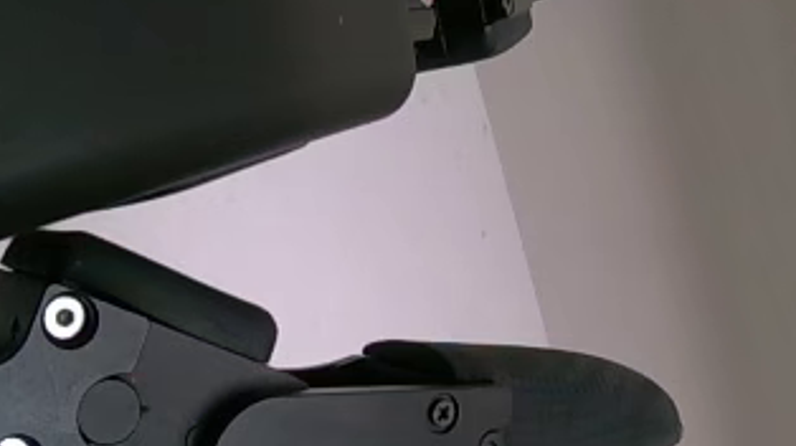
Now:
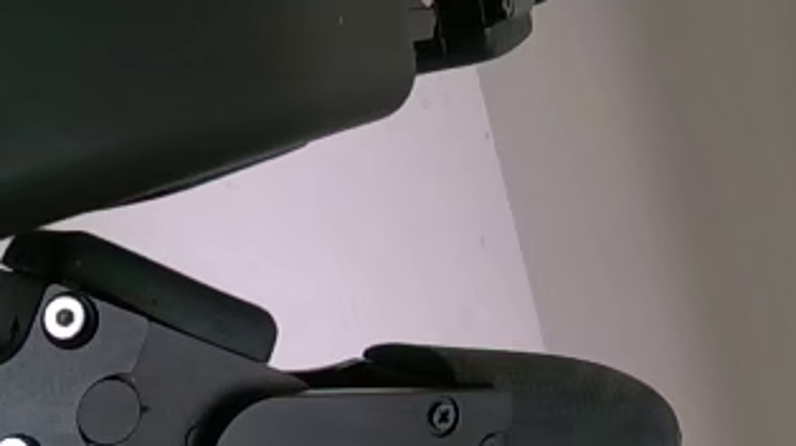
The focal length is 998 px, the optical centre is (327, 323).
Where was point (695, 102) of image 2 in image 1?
[693, 88]
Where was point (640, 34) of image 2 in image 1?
[635, 21]
